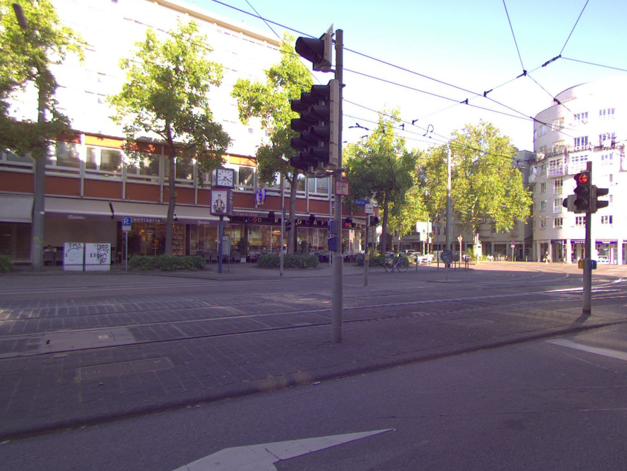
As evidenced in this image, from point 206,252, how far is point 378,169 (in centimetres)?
1408

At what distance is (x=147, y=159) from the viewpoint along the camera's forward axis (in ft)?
103

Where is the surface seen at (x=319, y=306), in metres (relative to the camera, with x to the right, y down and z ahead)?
(0.15, 1.49, 8.70)

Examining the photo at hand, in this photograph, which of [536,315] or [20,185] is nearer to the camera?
[536,315]

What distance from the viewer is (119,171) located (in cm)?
2591

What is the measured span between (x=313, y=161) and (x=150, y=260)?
60.8ft

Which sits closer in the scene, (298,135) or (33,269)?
(298,135)

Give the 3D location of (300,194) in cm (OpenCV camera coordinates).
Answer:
(-104, -319, 3256)

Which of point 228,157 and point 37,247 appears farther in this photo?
point 228,157

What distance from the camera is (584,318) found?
7522mm

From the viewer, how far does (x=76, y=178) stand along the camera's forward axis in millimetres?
24549

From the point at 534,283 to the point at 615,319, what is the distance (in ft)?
24.1

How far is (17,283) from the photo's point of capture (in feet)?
47.7

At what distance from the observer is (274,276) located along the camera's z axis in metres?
18.5

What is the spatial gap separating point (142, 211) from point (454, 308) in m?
20.9

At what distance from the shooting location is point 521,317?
7.45m

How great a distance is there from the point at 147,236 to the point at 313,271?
15.8 metres

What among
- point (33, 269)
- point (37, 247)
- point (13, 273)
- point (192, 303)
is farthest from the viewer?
point (37, 247)

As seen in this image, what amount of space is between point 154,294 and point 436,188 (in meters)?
60.3

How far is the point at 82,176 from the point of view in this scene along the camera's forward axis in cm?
2479

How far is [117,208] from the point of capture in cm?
2376

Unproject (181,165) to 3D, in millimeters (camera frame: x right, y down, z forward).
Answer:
(-10873, -5528, 33474)

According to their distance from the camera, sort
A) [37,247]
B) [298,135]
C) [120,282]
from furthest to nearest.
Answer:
1. [37,247]
2. [120,282]
3. [298,135]
